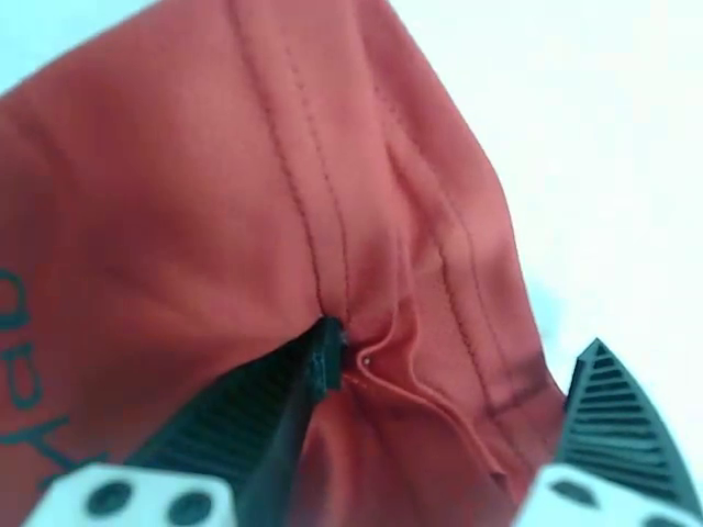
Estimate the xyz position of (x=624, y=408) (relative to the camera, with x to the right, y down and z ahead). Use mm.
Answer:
(50, 28, 95)

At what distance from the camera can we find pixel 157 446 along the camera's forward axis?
0.085 m

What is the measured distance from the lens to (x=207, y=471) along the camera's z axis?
0.081 m

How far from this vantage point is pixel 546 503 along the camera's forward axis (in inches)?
2.80

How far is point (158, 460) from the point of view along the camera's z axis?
0.269ft

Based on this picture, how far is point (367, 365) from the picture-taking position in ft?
0.418

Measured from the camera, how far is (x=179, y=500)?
0.072 meters

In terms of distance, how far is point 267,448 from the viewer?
87 mm

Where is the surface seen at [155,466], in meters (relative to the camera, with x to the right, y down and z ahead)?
(-0.034, 0.033, 0.081)

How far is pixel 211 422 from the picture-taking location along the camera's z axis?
92 mm

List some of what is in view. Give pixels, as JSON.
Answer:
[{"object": "red shirt", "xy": [221, 221]}]

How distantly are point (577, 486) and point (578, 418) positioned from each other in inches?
0.79
